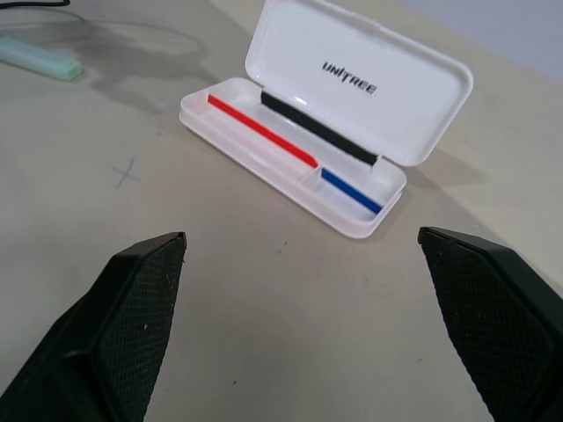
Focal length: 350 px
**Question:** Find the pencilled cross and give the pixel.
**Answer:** x=127, y=173

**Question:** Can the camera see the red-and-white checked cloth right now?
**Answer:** no

